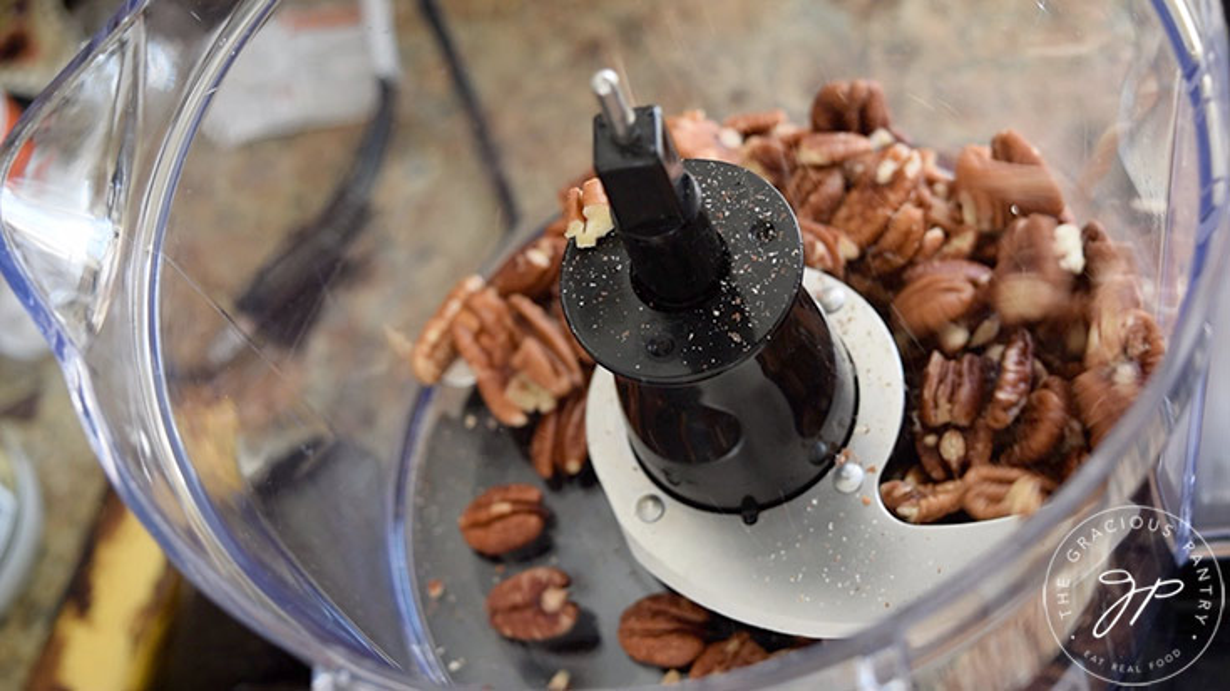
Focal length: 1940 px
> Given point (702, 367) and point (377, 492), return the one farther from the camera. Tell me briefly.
Point (377, 492) is deeper.
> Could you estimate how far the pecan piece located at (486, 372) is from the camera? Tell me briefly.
The pecan piece located at (486, 372) sits about 441 millimeters away.
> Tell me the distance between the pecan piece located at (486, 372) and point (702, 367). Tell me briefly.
They're about 99 millimeters apart.
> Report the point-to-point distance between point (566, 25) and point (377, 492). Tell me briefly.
About 128 millimeters apart.
